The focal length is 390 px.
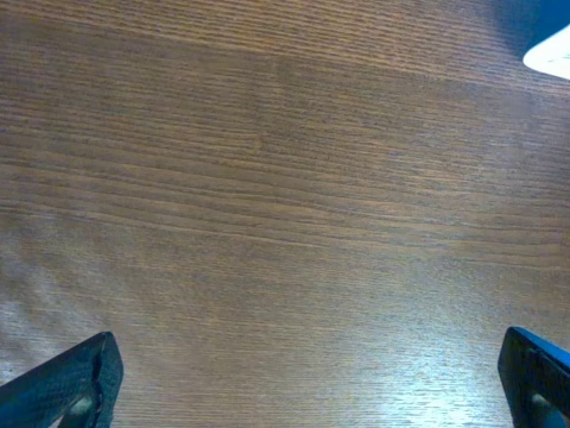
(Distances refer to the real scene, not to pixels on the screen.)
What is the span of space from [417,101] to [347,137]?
0.150 feet

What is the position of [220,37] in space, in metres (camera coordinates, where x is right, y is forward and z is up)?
(-0.035, 0.213, 0.096)

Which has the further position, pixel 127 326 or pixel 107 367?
pixel 127 326

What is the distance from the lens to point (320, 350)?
0.805 ft

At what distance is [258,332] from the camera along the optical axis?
243mm

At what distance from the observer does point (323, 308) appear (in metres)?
0.240

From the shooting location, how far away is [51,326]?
24.3 cm

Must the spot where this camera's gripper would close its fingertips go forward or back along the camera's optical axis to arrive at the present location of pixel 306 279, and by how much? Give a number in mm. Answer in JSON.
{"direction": "forward", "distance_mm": 142}

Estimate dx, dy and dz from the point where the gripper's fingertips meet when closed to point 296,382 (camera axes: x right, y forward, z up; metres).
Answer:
(0.001, 0.154, -0.075)

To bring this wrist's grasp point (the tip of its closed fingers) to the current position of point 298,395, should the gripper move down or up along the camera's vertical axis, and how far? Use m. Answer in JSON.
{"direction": "down", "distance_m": 0.084}

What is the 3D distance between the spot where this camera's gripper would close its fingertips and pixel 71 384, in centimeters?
5.1

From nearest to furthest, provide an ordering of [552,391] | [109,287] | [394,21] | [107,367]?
[552,391], [107,367], [394,21], [109,287]

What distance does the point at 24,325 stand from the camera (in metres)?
0.242

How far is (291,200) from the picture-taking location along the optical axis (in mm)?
229

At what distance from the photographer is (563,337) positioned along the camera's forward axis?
24.4 cm

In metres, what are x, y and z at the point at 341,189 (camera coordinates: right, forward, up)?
(0.034, 0.228, 0.014)

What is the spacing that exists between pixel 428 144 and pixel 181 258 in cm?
16.2

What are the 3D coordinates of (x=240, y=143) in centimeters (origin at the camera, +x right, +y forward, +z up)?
(-2.5, 22.3, 4.0)

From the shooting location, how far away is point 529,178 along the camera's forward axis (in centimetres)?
22.6

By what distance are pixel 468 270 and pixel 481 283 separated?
13 mm

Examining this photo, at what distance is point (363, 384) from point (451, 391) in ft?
0.200

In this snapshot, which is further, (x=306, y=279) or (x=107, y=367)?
(x=306, y=279)

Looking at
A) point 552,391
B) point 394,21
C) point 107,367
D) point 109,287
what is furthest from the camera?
point 109,287

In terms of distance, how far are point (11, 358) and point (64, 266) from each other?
0.226 ft

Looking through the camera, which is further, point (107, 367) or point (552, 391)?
point (107, 367)

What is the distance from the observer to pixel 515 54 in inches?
8.40

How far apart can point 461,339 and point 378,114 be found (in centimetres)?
15.5
